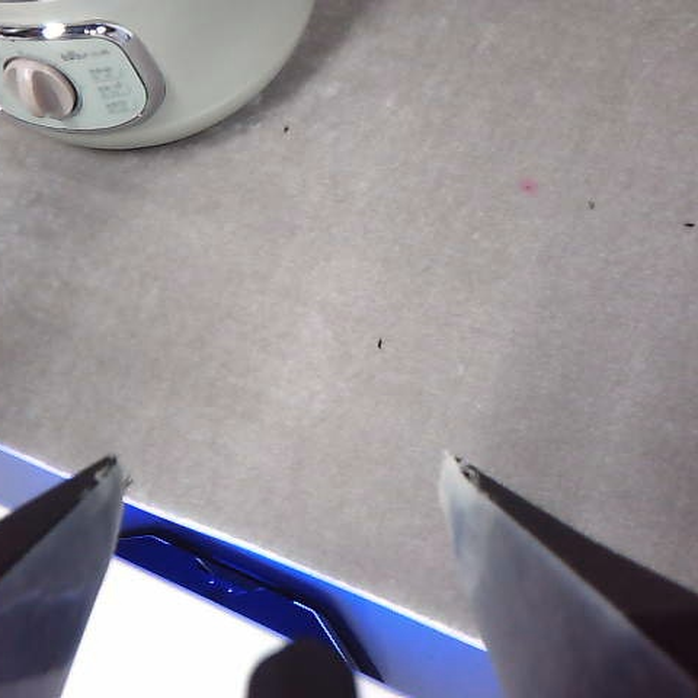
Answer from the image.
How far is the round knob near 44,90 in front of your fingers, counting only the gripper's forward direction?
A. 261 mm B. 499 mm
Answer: A
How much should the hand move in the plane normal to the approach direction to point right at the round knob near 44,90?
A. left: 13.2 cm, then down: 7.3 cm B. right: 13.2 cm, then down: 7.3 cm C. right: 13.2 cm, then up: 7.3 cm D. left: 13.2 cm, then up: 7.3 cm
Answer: D
